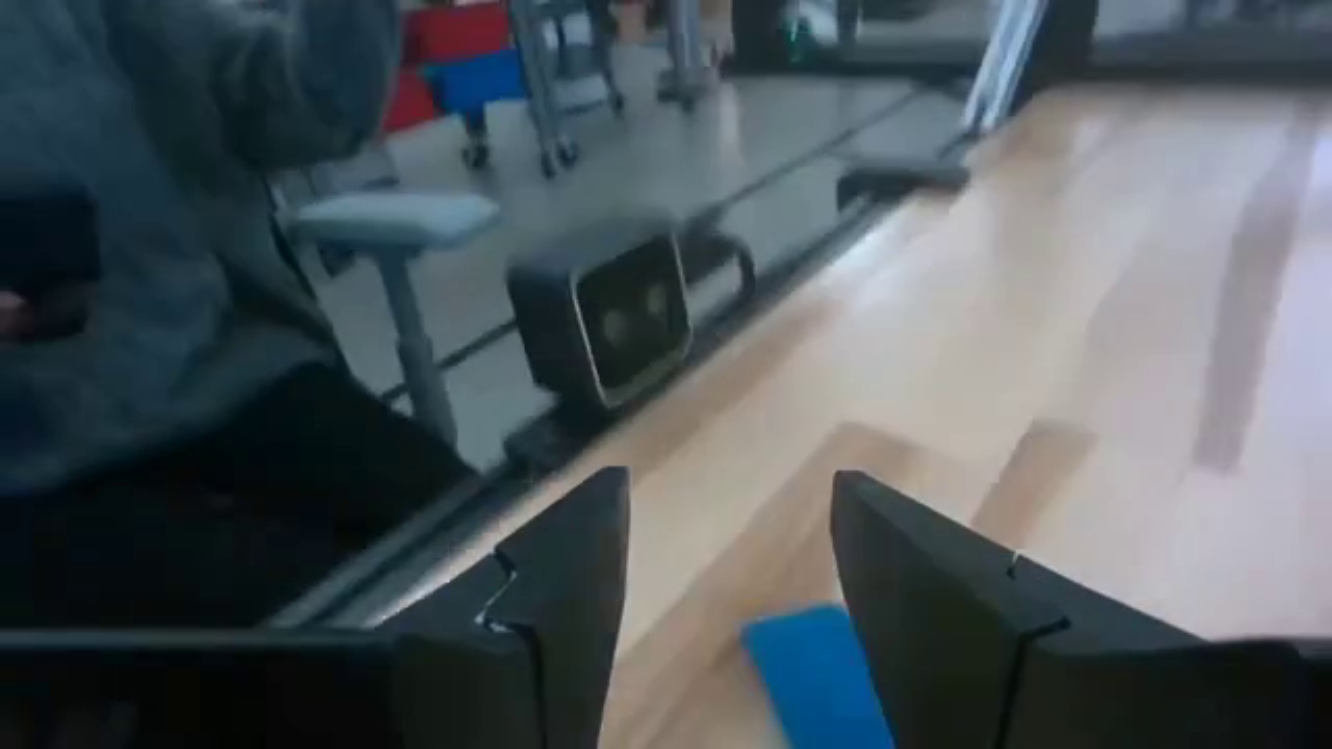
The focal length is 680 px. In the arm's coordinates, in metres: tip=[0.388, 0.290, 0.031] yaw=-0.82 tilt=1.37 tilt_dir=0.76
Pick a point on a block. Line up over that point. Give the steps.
Block: at (816, 670)
Spot straight below the gripper: (742, 664)
Error right in the image ≈ 0.014 m
Error up in the image ≈ -0.002 m
Image right, in the arm's axes = (cos(yaw), sin(yaw)) = (cos(-0.82), sin(-0.82)) = (0.682, -0.731)
Image up, in the arm's axes = (-sin(yaw), cos(yaw)) = (0.731, 0.682)
Move = error right · image right + error up · image up = 0.014 · (0.682, -0.731) + (-0.002) · (0.731, 0.682) = (0.008, -0.012) m
Goal = tip + move = (0.388, 0.290) + (0.008, -0.012) = (0.396, 0.278) m
Length of the move = √(0.008² + (-0.012)²) = 0.014 m
Lined up to begin with (within 0.02 m)? 0.014 < 0.02, so yes
